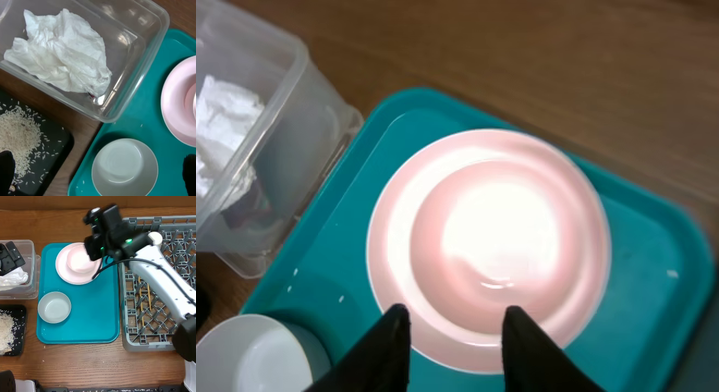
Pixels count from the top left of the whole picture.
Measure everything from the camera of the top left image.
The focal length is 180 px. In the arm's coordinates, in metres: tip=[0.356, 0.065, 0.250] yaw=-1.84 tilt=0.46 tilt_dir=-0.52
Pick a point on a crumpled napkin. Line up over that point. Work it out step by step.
Crumpled napkin: at (60, 51)
Where the gripper would land: (83, 113)
Offset right in the picture ≈ -0.039 m
Offset up in the picture ≈ 0.107 m
Picture right, in the arm's axes = (cos(yaw), sin(yaw)) = (cos(-1.84), sin(-1.84)) = (-0.266, -0.964)
Picture up, in the arm's axes = (-sin(yaw), cos(yaw)) = (0.964, -0.266)
Move = offset right · picture right + offset up · picture up = -0.039 · (-0.266, -0.964) + 0.107 · (0.964, -0.266) = (0.114, 0.009) m
New position = tip + move = (0.356, 0.065) + (0.114, 0.009) = (0.470, 0.074) m
Distance to move = √(0.114² + 0.009²) = 0.114 m
Lined up to begin with (within 0.02 m)? 0.114 ≥ 0.02, so no
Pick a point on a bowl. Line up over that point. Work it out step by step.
Bowl: at (123, 163)
Where the gripper would land: (83, 113)
Offset right in the picture ≈ 0.082 m
Offset up in the picture ≈ -0.101 m
Picture right, in the arm's axes = (cos(yaw), sin(yaw)) = (cos(-1.84), sin(-1.84)) = (-0.266, -0.964)
Picture up, in the arm's axes = (-sin(yaw), cos(yaw)) = (0.964, -0.266)
Move = offset right · picture right + offset up · picture up = 0.082 · (-0.266, -0.964) + (-0.101) · (0.964, -0.266) = (-0.119, -0.052) m
New position = tip + move = (0.356, 0.065) + (-0.119, -0.052) = (0.237, 0.013) m
Distance to move = √((-0.119)² + (-0.052)²) = 0.130 m
Lined up to begin with (within 0.02 m)? 0.130 ≥ 0.02, so no
